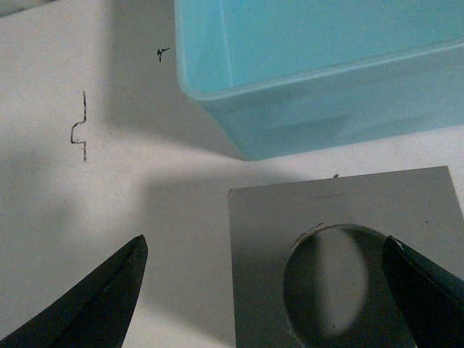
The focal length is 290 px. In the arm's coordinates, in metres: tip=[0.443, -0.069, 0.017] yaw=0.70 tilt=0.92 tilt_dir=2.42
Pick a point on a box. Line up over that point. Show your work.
Box: at (295, 76)
Going straight down, the gripper lands at: (261, 246)
Error right in the picture: about 0.017 m
Error up in the picture: about 0.059 m
Picture right, in the arm's axes = (cos(yaw), sin(yaw)) = (cos(0.70), sin(0.70)) = (0.765, 0.644)
Picture up, in the arm's axes = (-sin(yaw), cos(yaw)) = (-0.644, 0.765)
Move = error right * picture right + error up * picture up = 0.017 * (0.765, 0.644) + 0.059 * (-0.644, 0.765) = (-0.025, 0.056) m
New position = tip + move = (0.443, -0.069) + (-0.025, 0.056) = (0.418, -0.013) m
Length of the move = sqrt((-0.025)^2 + 0.056^2) = 0.061 m
Already lined up (within 0.02 m)? 0.061 >= 0.02, so no
